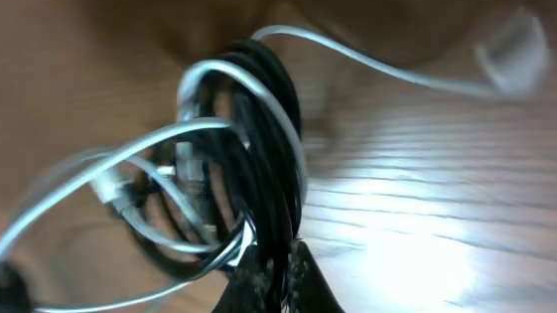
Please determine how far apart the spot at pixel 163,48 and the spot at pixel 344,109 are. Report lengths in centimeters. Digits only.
10.7
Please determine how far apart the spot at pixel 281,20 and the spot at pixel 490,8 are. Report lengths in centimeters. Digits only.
8.2
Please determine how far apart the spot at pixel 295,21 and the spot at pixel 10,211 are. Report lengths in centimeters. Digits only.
34.4
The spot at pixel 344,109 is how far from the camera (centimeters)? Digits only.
15.1
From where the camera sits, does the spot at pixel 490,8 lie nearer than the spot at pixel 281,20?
yes
